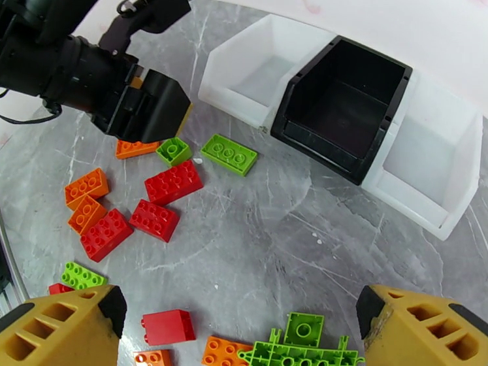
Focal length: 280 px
Distance from the fingertips to the green brick seen at (174,151): twenty-six centimetres.
Relative to the gripper, the black bin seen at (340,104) is on the right.
The distance separating the bright green lego seen at (234,157) from the fingertips is twenty-four centimetres.
